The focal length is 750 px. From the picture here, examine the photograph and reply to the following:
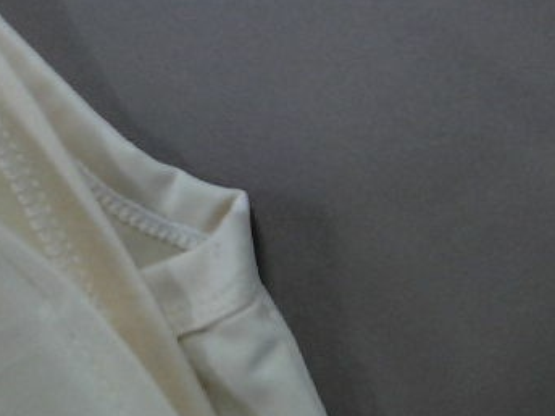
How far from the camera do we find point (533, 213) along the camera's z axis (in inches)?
6.42

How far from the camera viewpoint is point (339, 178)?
0.170 meters

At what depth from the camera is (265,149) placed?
17.3 cm

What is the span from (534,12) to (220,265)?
0.090 meters

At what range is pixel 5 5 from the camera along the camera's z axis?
0.610 ft

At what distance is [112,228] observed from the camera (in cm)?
17.1

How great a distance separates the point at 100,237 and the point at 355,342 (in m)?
0.062

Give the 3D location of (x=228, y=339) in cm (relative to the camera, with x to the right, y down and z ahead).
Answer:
(-1.1, 2.9, 16.4)

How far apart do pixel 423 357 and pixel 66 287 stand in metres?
0.080

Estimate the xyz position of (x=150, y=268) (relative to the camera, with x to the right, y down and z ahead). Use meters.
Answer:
(-0.029, 0.014, 0.171)

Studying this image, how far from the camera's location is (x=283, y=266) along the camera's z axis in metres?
0.171

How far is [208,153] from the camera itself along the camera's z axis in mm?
175

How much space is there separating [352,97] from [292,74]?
15 mm

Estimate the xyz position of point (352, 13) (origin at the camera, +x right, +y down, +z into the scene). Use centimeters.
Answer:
(1.7, -4.5, 17.2)

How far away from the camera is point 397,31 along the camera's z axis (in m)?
0.171

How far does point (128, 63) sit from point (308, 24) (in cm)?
4.5

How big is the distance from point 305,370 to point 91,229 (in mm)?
58

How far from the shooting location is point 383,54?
0.171 m
